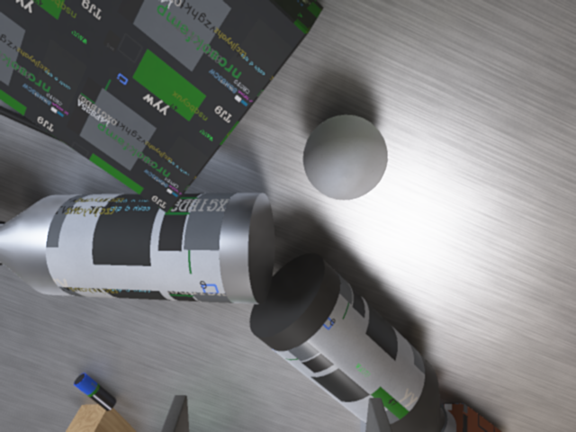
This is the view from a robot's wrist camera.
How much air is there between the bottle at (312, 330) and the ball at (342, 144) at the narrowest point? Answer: 1.9 inches
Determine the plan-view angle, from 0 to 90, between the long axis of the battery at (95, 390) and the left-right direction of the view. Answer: 63 deg
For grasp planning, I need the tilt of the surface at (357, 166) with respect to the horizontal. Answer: 23 deg
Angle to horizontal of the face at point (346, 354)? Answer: 33 deg
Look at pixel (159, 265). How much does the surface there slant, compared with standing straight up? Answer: 68 deg
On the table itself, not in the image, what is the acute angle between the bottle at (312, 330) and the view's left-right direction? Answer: 47 deg
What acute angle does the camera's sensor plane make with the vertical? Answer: 54 deg
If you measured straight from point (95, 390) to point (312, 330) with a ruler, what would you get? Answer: 12.2 inches
